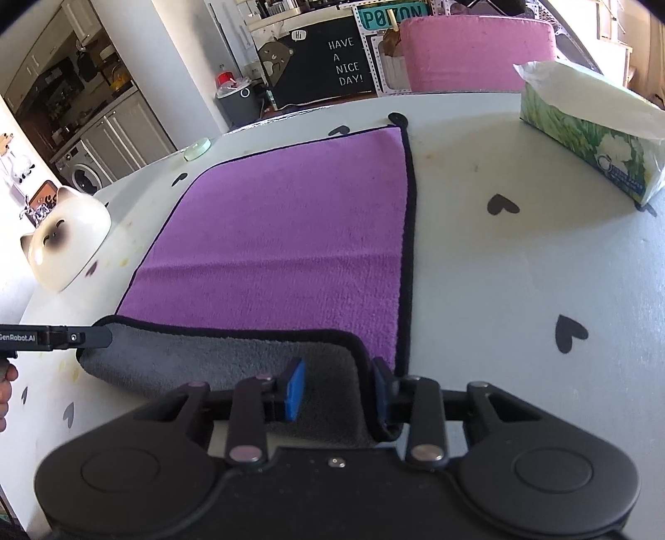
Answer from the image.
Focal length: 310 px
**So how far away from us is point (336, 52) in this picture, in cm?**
131.5 cm.

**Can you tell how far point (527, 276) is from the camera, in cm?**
17.6 cm.

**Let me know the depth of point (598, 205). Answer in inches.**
7.3 in.

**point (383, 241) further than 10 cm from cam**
Yes.

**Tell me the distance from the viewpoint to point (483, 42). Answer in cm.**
91.8 cm.

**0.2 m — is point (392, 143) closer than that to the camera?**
No.

